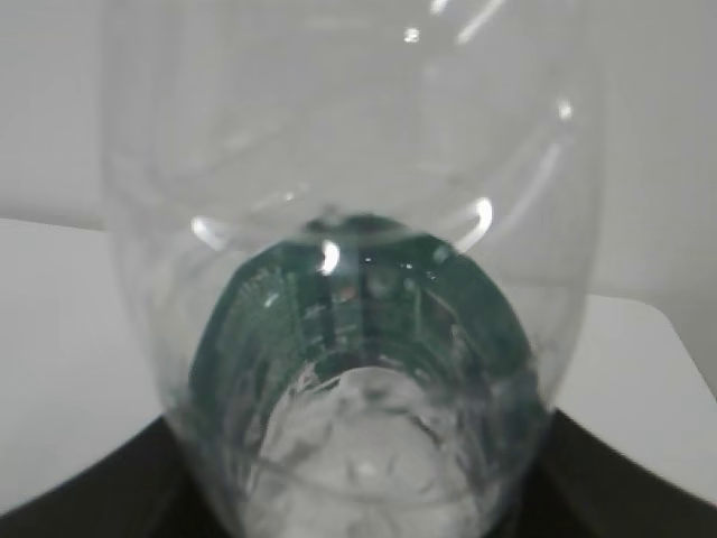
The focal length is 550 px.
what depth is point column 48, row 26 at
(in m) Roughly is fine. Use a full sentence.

The camera sees point column 48, row 26 at a depth of 0.48 meters.

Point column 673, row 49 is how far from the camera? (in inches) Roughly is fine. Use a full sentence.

The distance from the camera to point column 673, row 49 is 17 inches.

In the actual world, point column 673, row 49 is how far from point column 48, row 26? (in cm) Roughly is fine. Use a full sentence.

Point column 48, row 26 lies at a distance from point column 673, row 49 of about 52 centimeters.

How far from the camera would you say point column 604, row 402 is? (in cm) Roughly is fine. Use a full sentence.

Looking through the camera, point column 604, row 402 is about 43 centimeters away.

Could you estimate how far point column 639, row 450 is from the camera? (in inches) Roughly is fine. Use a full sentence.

From where the picture was taken, point column 639, row 450 is about 15 inches away.

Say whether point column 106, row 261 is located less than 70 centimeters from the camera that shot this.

yes

